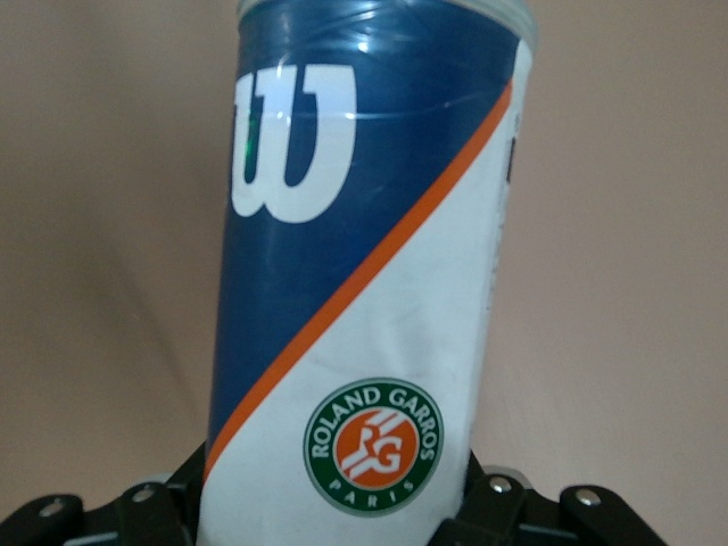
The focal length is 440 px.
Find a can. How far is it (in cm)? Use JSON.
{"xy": [378, 107], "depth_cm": 8.7}
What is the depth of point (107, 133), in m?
0.304
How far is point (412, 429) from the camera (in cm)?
9.8
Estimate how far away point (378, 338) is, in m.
0.093
